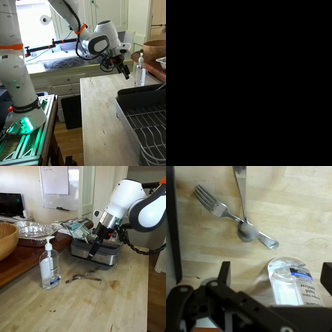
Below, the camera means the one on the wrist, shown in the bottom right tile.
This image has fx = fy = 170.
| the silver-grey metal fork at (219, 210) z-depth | 28 cm. |
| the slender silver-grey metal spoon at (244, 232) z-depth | 33 cm. |
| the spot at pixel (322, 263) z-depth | 41 cm. |
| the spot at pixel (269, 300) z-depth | 50 cm. |
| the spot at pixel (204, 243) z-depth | 34 cm. |
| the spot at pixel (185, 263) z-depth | 38 cm. |
